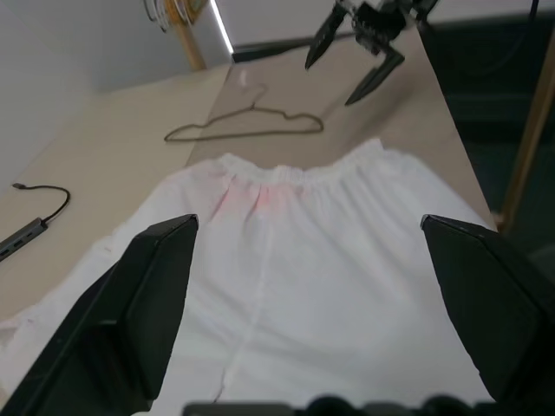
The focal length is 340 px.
Prompt: Where along the depth axis is point (310, 360), counting from the camera?
Response: 27.5 centimetres or so.

Prompt: Point (499, 329) — depth?
Response: Roughly 6.9 centimetres.

Prompt: Is point (254, 126) nearer to the point the photo was taken from than point (211, 198)? Write 1 for yes and 0 for no.
Response: 0

Prompt: Tell me which of point (456, 250) and point (278, 172) sits nearer to the lens.
Response: That's point (456, 250).

Prompt: How far into the scene is point (214, 229), counting from the camera?
Response: I'd say 39.8 centimetres.

Prompt: Distance, point (214, 229) to point (278, 172)?
Response: Approximately 11.3 centimetres.

